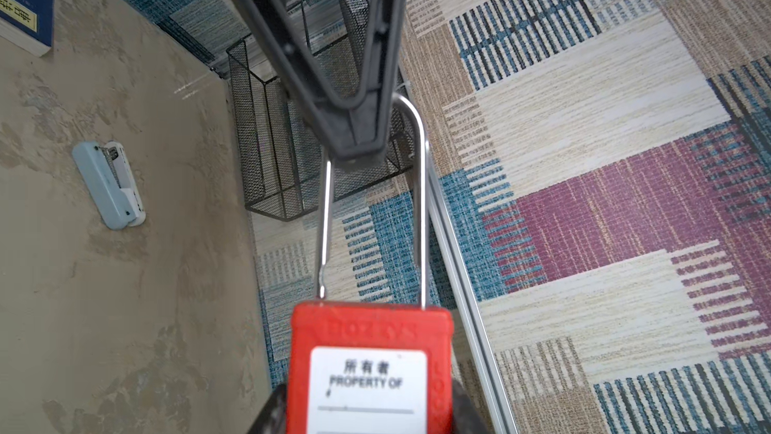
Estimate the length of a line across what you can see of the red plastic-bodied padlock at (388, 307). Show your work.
Actual size ≈ 3.4 cm
Edges: (296, 307), (440, 308)
Apparent size = sqrt((440 - 296)^2 + (308 - 307)^2) = 144 px
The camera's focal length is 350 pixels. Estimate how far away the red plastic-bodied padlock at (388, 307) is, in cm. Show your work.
Depth = focal length * actual size / apparent size = 350 * 3.4 / 144 = 8.3 cm
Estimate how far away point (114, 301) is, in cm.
41.2
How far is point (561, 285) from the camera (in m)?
0.533
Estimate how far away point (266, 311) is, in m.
0.694
